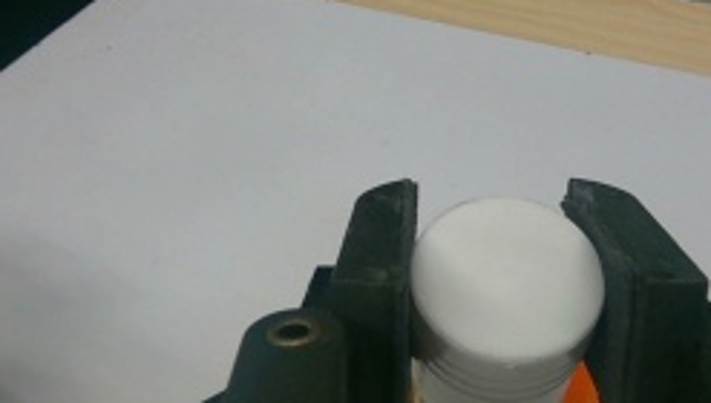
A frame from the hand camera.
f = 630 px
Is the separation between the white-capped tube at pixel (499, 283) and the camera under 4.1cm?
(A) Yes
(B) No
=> B
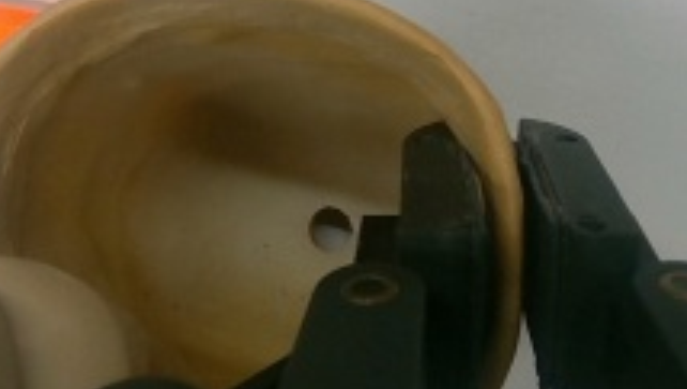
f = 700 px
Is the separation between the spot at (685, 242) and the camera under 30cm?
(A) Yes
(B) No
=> A
